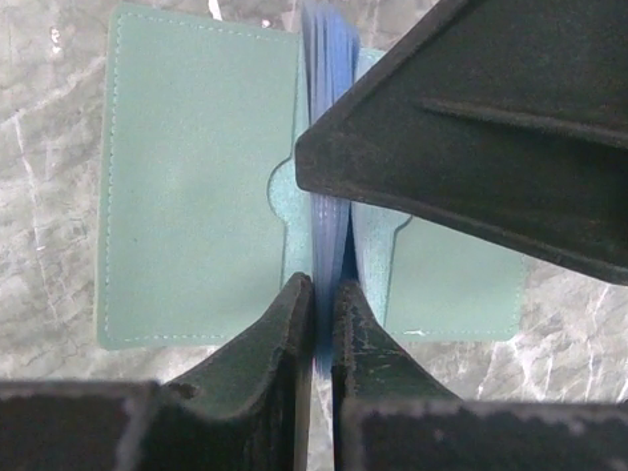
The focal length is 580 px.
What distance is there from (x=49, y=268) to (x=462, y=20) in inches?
5.76

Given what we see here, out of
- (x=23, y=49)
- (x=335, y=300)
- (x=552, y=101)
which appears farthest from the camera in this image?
(x=23, y=49)

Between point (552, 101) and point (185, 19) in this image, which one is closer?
point (552, 101)

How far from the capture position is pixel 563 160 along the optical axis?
0.103 metres

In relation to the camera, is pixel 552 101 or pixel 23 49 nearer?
pixel 552 101

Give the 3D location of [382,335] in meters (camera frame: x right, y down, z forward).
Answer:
(0.012, 0.018, 0.102)

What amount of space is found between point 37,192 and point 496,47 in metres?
0.143

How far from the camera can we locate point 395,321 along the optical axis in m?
0.218

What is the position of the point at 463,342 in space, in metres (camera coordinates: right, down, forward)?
(0.062, 0.044, 0.236)

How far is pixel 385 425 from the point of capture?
0.033 meters

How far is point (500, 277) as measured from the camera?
228mm

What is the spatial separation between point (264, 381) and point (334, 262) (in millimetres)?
58

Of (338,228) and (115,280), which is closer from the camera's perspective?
(338,228)

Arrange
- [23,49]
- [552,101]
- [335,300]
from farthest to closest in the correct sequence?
[23,49], [335,300], [552,101]

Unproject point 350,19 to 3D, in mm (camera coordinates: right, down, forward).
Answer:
(13, -75, 196)

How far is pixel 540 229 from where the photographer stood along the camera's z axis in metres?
0.106

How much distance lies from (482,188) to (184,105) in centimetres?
10.9

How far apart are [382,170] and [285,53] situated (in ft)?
0.274

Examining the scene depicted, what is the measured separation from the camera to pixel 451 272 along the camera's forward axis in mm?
221

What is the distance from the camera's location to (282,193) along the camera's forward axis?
19.5 centimetres

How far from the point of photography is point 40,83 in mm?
175

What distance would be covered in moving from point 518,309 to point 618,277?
0.488 ft

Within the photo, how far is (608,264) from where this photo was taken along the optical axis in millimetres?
96
